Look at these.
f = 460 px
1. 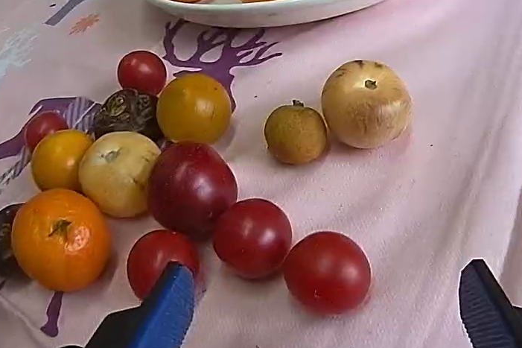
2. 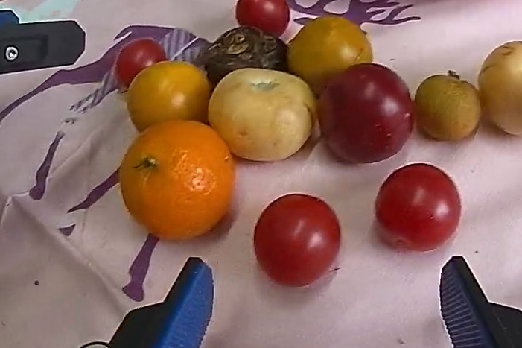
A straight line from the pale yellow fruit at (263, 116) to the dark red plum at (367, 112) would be 1.5 inches long.
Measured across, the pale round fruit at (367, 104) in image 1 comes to 1.5 inches.
